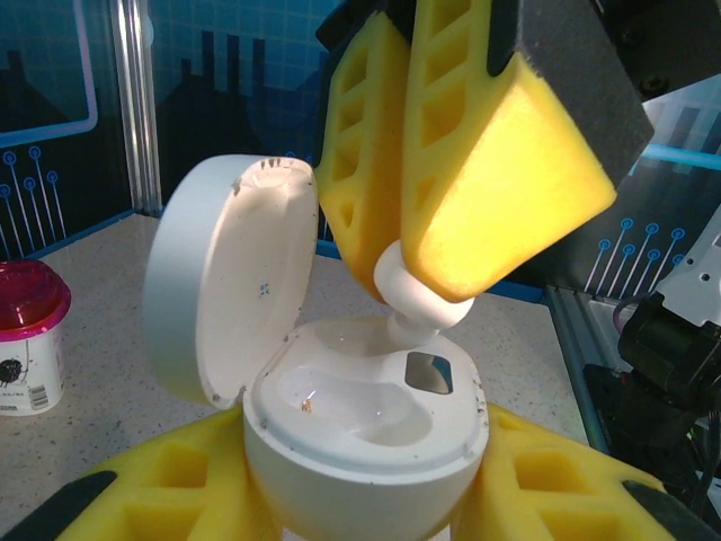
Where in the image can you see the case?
(361, 451)

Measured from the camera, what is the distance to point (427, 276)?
77 mm

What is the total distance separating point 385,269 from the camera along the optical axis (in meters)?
0.08

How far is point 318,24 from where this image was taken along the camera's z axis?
0.64 metres

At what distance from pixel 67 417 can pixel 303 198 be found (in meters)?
0.40

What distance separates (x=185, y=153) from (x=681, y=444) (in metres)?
0.81

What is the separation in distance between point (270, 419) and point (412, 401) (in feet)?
0.07

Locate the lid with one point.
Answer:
[225, 293]

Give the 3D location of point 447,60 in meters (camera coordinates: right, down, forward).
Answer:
(0.017, -0.040, 0.083)

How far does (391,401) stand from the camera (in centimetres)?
6.8

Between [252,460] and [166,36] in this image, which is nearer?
[252,460]

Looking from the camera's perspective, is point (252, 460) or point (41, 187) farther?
point (41, 187)

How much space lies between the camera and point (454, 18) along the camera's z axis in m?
0.09

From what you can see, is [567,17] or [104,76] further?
[104,76]

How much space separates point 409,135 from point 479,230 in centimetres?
2.3

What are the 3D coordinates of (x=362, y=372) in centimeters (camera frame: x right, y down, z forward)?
(0.0, 1.7, 7.4)

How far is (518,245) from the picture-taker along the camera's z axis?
7.8 cm

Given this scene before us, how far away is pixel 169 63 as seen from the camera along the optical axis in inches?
27.99

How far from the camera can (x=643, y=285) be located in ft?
2.25
